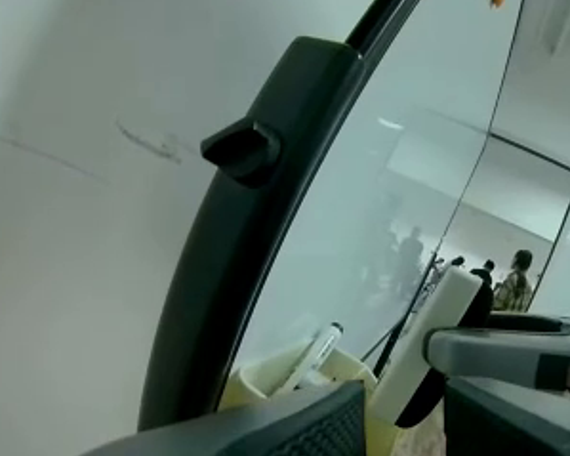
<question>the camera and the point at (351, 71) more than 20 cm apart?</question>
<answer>no</answer>
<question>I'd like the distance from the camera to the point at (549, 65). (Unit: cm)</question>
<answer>160.3 cm</answer>
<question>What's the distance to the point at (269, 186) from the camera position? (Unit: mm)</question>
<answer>116 mm</answer>
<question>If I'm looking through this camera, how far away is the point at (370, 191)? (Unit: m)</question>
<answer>0.222 m</answer>
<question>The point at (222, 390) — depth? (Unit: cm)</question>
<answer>13.9 cm</answer>
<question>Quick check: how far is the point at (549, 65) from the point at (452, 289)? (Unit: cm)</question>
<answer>294.7 cm</answer>
